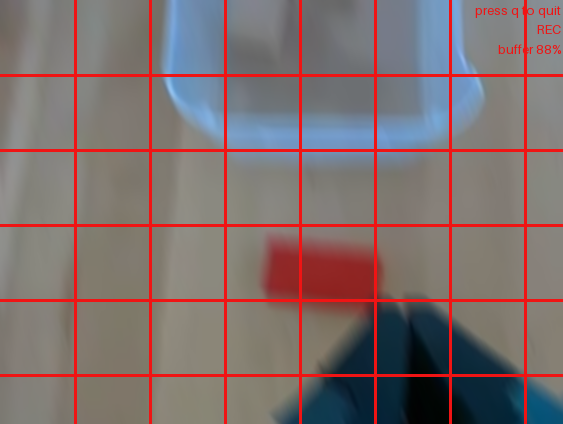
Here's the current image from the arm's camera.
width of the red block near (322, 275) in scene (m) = 0.03
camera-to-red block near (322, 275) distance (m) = 0.31
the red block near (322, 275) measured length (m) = 0.06
